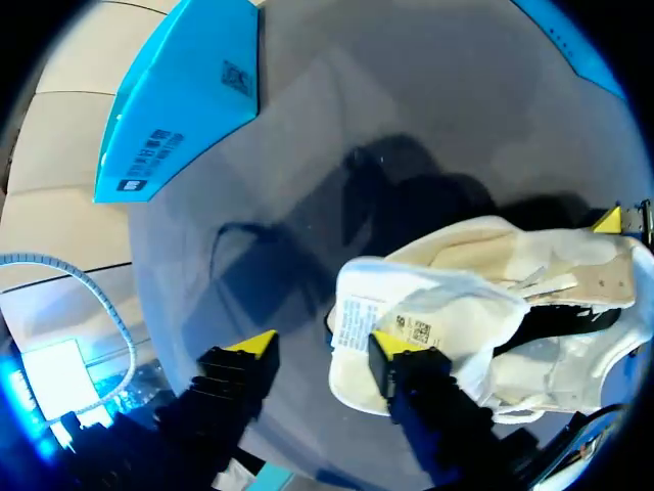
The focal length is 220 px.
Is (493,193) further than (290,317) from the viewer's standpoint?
No

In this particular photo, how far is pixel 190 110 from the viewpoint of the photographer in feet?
0.50

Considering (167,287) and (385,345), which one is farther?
(167,287)

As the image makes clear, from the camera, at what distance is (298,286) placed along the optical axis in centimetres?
20.3

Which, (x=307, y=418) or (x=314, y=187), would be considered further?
(x=307, y=418)

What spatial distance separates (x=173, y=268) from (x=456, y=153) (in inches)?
16.70

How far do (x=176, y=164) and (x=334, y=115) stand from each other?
0.25 metres

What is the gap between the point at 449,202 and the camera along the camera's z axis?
0.14 meters

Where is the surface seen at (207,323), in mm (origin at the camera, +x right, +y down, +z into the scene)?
(-180, 112, 282)

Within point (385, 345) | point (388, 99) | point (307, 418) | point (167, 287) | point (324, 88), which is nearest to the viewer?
point (385, 345)

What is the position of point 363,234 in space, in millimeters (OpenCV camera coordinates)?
(30, -12, 172)

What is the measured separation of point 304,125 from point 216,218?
0.15 meters

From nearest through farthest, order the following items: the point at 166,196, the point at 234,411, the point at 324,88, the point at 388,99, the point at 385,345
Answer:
the point at 234,411, the point at 385,345, the point at 388,99, the point at 324,88, the point at 166,196

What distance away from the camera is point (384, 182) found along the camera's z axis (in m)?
0.16

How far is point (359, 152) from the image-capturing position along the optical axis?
0.539 ft

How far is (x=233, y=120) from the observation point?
196 mm

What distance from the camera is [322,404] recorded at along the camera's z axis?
8.33 inches

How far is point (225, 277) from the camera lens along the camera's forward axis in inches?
9.74

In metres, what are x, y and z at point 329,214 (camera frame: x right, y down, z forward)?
(0.003, -0.030, 0.181)

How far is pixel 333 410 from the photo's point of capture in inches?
8.13

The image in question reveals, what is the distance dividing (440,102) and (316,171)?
0.13m

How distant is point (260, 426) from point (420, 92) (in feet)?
1.68

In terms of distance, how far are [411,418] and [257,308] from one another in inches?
8.13
